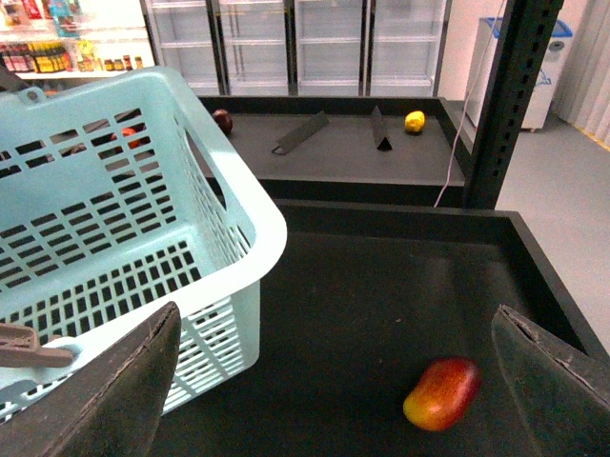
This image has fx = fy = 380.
- vertical end effector jog to the orange-red fruit at (x=443, y=394) in wrist frame: Down: 32.2cm
- end effector advance needed to reach the orange-red fruit at (x=443, y=394): 21.8cm
- gripper approach distance the basket at (x=115, y=224): 30.9cm
- sideways alignment to the orange-red fruit at (x=443, y=394): Right: 15.7cm
- the basket at (x=115, y=224) sideways distance from gripper: Left: 22.9cm
